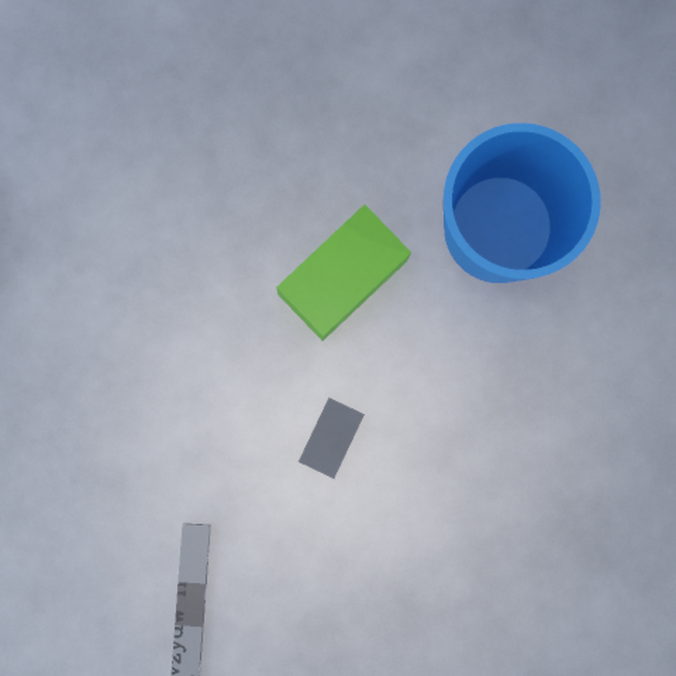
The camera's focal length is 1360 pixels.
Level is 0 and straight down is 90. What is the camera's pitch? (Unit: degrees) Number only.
85

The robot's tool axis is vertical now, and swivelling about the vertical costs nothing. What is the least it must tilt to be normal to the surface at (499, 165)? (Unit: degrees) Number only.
84

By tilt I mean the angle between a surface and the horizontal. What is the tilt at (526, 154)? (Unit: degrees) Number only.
84

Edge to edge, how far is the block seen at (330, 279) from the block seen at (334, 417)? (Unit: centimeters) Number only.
3

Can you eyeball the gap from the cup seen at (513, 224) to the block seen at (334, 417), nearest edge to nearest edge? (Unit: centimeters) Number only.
10

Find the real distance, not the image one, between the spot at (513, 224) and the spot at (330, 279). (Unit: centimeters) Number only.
11

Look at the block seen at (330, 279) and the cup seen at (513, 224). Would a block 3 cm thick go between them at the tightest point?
no

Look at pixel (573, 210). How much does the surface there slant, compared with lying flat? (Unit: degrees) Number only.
84

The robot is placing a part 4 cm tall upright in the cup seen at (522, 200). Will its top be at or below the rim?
yes

